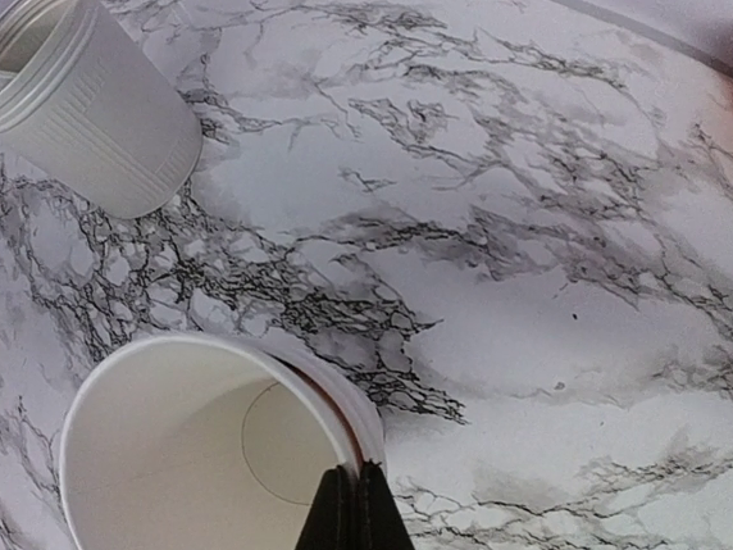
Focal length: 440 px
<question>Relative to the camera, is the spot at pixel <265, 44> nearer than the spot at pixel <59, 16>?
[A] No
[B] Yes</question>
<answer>A</answer>
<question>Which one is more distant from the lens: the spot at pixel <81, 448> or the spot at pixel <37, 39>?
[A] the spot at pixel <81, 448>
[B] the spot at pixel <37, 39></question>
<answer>B</answer>
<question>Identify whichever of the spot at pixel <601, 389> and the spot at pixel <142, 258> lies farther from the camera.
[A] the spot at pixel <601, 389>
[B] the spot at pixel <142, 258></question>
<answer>B</answer>
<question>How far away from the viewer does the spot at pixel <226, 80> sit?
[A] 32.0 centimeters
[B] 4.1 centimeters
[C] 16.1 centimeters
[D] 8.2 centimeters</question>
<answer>A</answer>
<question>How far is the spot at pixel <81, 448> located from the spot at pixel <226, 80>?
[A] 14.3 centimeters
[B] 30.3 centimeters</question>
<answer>B</answer>
